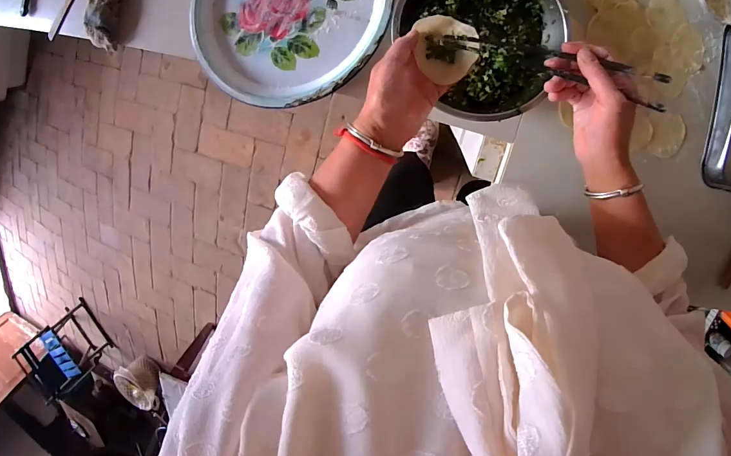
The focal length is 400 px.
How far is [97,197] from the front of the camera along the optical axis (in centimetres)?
161.9

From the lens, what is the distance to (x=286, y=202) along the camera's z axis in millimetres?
383

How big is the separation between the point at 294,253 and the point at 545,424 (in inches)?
11.04

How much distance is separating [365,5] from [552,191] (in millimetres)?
384

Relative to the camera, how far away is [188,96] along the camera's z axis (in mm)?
1339

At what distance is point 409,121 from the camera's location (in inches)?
15.61

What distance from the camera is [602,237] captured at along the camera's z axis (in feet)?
1.169

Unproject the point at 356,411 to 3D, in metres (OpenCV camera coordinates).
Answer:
(-0.008, 0.090, 0.182)

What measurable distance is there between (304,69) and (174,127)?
1109 millimetres

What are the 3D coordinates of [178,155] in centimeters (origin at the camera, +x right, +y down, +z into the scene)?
(-76.0, -26.1, 144.7)

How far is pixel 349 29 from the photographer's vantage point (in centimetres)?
50.5

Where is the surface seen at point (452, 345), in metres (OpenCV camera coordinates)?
(0.044, 0.063, 0.200)

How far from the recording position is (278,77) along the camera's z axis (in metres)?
0.546

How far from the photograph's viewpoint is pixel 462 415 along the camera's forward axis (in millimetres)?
173

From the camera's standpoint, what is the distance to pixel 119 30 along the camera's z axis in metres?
0.555

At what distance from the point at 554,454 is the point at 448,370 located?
0.073m

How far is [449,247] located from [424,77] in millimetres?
239
